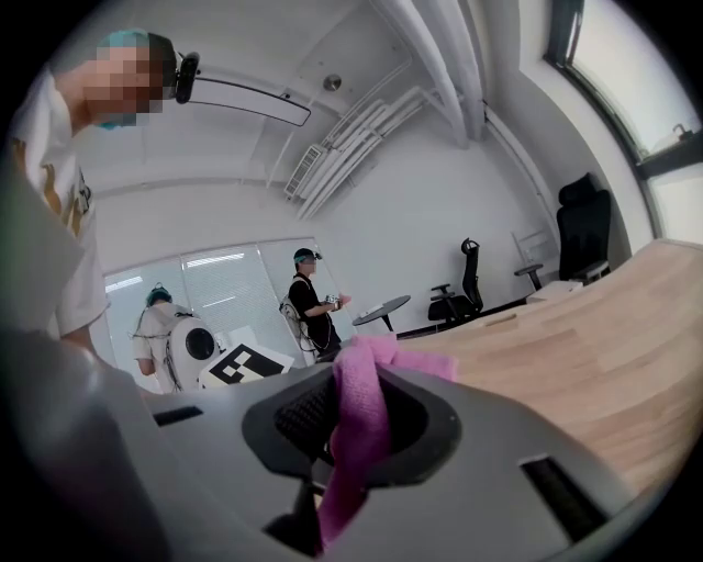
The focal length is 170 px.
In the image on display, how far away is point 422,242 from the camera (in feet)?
6.577

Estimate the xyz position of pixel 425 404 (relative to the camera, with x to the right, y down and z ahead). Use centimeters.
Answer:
(3.1, 5.5, 6.2)

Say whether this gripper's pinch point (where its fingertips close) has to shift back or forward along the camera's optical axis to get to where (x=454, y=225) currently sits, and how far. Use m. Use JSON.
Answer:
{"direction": "forward", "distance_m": 1.610}

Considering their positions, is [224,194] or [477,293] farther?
[224,194]

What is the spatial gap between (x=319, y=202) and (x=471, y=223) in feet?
7.300

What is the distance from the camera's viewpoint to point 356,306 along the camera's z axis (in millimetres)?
2948

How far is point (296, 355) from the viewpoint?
82.54 inches

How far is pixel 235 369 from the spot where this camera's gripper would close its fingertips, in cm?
9.9

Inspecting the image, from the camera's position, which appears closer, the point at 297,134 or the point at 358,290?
the point at 297,134

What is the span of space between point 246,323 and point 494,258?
301.7 centimetres

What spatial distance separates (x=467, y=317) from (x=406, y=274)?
3.136 feet

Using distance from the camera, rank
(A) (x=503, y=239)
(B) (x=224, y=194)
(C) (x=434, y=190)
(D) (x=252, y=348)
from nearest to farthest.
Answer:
(D) (x=252, y=348)
(A) (x=503, y=239)
(C) (x=434, y=190)
(B) (x=224, y=194)

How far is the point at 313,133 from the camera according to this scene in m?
1.866

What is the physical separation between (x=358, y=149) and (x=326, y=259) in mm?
1830

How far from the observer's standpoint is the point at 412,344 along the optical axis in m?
0.614

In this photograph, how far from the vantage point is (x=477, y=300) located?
4.651 feet

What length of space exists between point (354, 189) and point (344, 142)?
0.754 meters

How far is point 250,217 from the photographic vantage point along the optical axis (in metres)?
2.233

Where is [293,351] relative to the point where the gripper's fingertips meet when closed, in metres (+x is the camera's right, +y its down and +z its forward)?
(-0.843, 0.898, 1.990)

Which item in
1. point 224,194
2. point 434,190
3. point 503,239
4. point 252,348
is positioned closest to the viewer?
point 252,348

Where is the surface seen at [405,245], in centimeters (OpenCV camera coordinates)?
(66.5, -49.5, 215.3)

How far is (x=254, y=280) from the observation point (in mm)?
2061

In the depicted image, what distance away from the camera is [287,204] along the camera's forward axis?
2.736m

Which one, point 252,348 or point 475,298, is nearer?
point 252,348

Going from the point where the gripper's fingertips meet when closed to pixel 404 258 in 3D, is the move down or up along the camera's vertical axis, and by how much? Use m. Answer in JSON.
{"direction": "up", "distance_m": 0.375}

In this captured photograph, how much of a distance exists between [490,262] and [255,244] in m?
3.063

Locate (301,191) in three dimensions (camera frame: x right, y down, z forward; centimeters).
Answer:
(-84.8, -140.8, 232.9)
